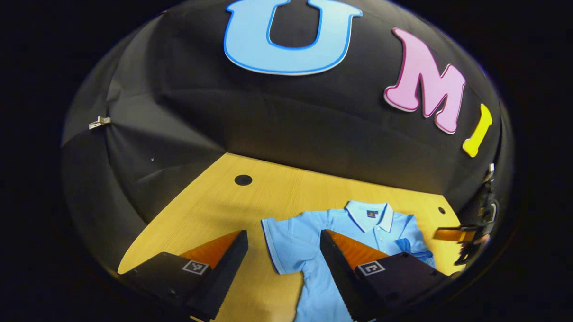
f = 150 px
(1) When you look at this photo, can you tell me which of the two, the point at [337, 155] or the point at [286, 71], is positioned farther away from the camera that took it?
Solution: The point at [337, 155].
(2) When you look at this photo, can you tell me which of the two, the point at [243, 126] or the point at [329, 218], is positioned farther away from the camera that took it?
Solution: The point at [243, 126].
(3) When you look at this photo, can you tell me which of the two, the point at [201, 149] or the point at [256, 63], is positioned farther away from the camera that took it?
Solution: The point at [201, 149].
